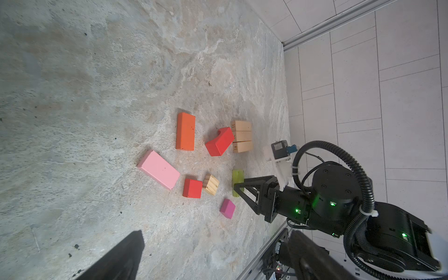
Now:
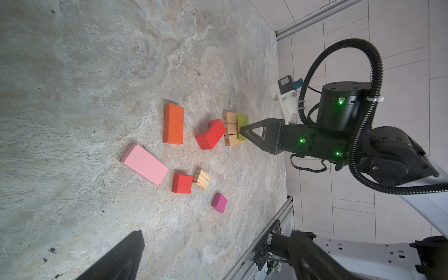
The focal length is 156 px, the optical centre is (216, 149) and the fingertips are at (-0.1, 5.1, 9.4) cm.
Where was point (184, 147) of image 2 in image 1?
[194, 153]
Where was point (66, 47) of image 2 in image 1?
[95, 63]
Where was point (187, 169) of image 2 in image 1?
[197, 174]
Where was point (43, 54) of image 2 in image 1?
[76, 70]
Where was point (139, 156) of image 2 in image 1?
[154, 162]
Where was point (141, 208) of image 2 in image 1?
[154, 211]
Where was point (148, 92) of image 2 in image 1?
[163, 102]
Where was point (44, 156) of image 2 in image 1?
[73, 160]
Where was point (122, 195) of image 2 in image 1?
[138, 198]
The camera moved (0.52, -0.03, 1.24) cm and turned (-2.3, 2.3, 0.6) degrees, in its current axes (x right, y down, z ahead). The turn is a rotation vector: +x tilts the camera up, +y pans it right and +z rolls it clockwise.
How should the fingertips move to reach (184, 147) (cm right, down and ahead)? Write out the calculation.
Match in image 1: (194, 153)
Lens distortion: small
Without the rotation = (194, 153) rotated by (2.3, -2.3, -0.6) degrees = (188, 147)
Parallax in x = 188 - 184 = 4 px, too small to triangulate
Depth ~ 28.9 cm
Right of the camera = (x - centre x) * depth / focal length = (184 - 216) * 28.9 / 156 = -5.9 cm
Down from the camera = (y - centre y) * depth / focal length = (147 - 149) * 28.9 / 156 = -0.4 cm
From the fingertips = (right, down, depth) - fingertips = (-5.9, -0.4, 28.9) - (-0.1, 5.1, 9.4) = (-5.8, -5.5, 19.5) cm
Between the fingers? no
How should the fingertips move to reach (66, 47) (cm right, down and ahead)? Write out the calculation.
Match in image 1: (95, 63)
Lens distortion: small
Without the rotation = (95, 63) rotated by (2.3, -2.3, -0.6) degrees = (81, 53)
Parallax in x = 81 - 66 = 15 px
Pixels from centre = 81 - 216 = -135 px
Depth = (focal length * move right - pixels from centre * move ahead) / parallax = (156 * 0.52 - (-135) * 1.24) / 15 = (81.12 - (-167.4)) / 15 = 248.52 / 15 = 16.6 cm
Right of the camera ~ -15.8 cm
Down from the camera ~ -10.3 cm
From the fingertips = (right, down, depth) - fingertips = (-15.8, -10.3, 16.6) - (-0.1, 5.1, 9.4) = (-15.7, -15.4, 7.2) cm
Between the fingers? no
